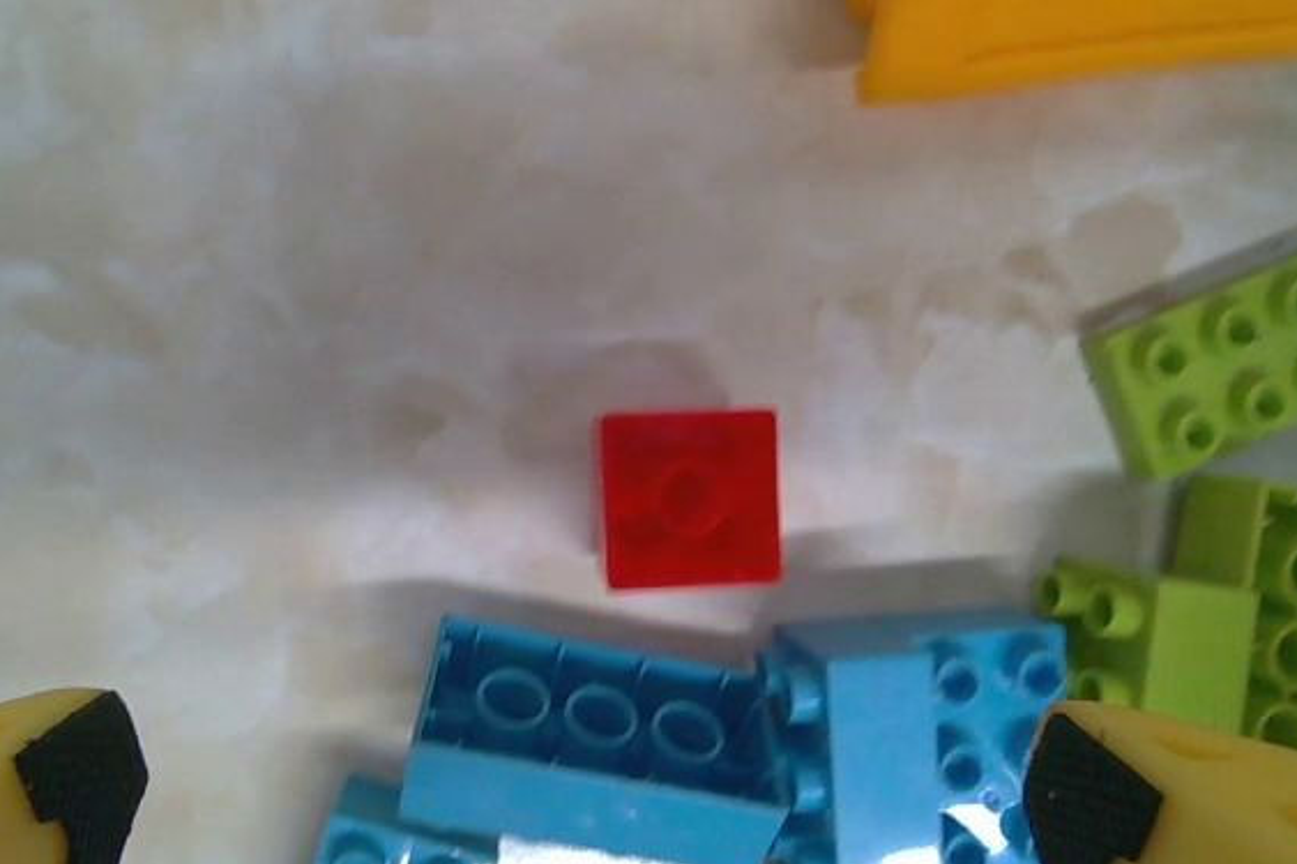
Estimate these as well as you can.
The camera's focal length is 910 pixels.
Question: Does the small red brick located at (x=689, y=498) measure less than 7.3 cm from side to side?
Answer: Yes.

Question: how far apart the upturned blue brick located at (x=611, y=738) and the small red brick located at (x=689, y=498)
[centimetres] Leave out the unit.
Answer: 4.5

